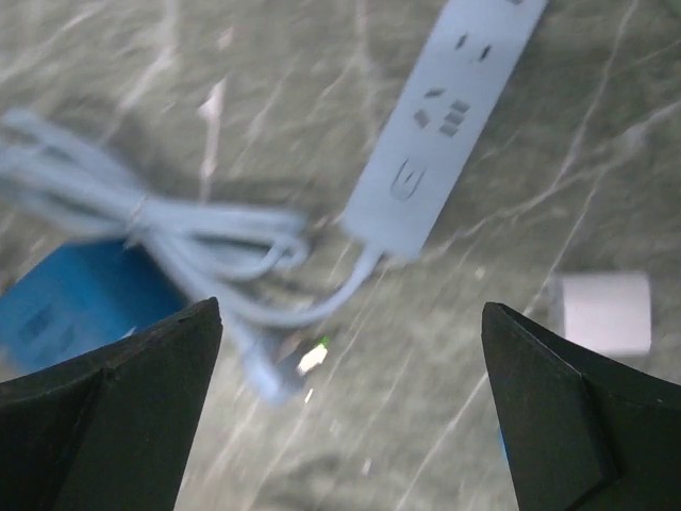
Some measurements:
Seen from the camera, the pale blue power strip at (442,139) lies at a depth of 22.6 cm.
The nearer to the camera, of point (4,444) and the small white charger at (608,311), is point (4,444).
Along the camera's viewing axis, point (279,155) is 26.5 cm out.
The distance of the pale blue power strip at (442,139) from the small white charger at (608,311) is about 11.9 cm.
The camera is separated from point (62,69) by 27.8 cm.
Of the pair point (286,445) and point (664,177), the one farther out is point (286,445).
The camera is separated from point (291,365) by 26.2 cm.
